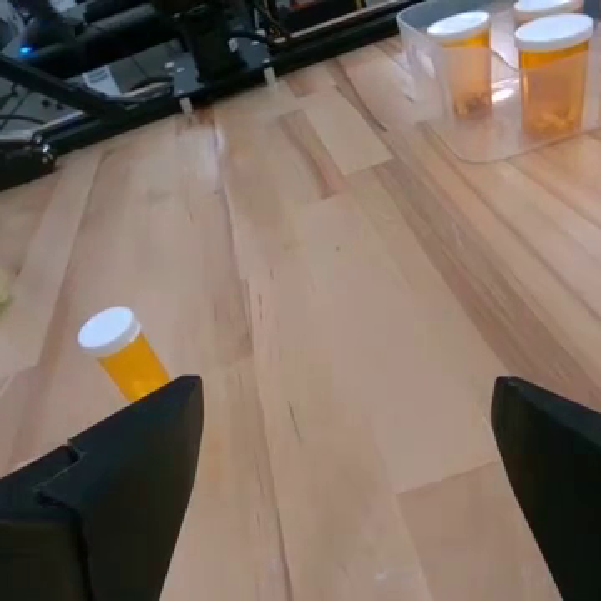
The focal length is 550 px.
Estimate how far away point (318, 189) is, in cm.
41.3
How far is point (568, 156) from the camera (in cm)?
35.2
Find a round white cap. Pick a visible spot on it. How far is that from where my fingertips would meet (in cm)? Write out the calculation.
Where the fingertips would meet: pixel (358, 395), depth ≈ 10.9 cm
Round white cap: pixel (109, 333), depth ≈ 23.7 cm
Ahead = object depth - fingertip depth = 23.7 - 10.9 = 12.8 cm
Right of the fingertips ≈ -9.6 cm
Down from the fingertips ≈ -0.5 cm
Straight-line distance = sqrt(ahead^2 + right^2 + down^2) = sqrt(12.8^2 + (-9.6)^2 + (-0.5)^2) = 16.0 cm
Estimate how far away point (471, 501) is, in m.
0.198
